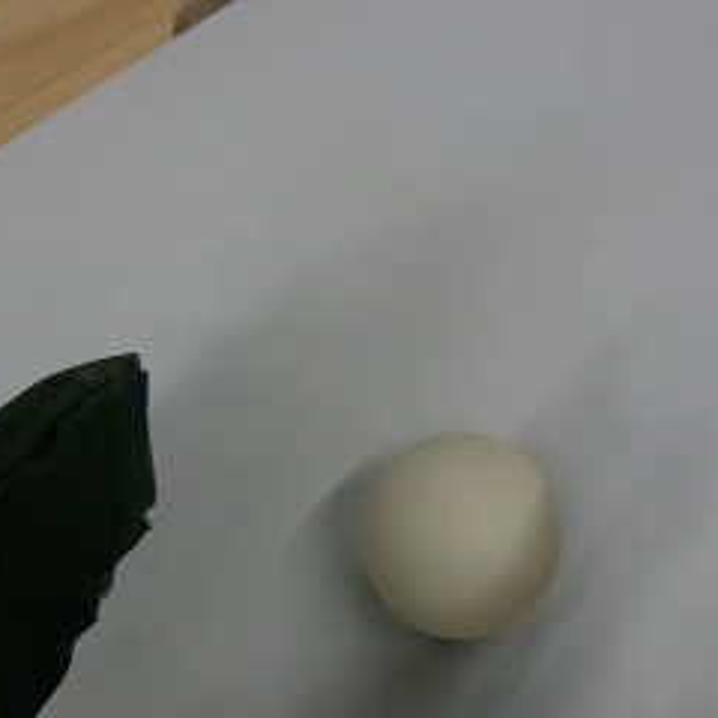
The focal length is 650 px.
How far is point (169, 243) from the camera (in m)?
0.181
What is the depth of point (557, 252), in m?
0.182
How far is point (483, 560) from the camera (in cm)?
11.1
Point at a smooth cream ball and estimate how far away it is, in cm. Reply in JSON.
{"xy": [459, 534], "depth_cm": 11.1}
